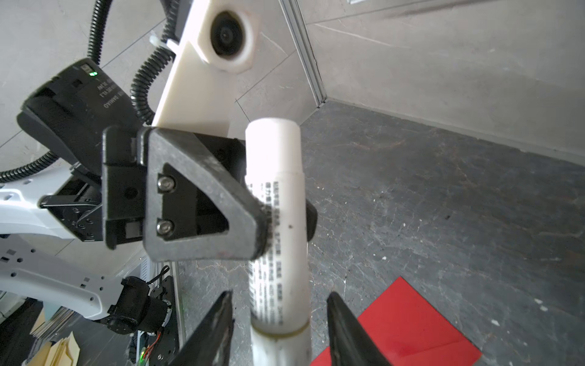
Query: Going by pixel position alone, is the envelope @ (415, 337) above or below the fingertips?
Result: below
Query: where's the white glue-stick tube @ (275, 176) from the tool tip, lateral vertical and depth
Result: left: 0.001 metres, up: 0.056 metres, forward: 0.005 metres
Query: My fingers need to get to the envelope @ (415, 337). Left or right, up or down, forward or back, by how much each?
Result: right: 0.186 metres, down: 0.211 metres, forward: 0.096 metres
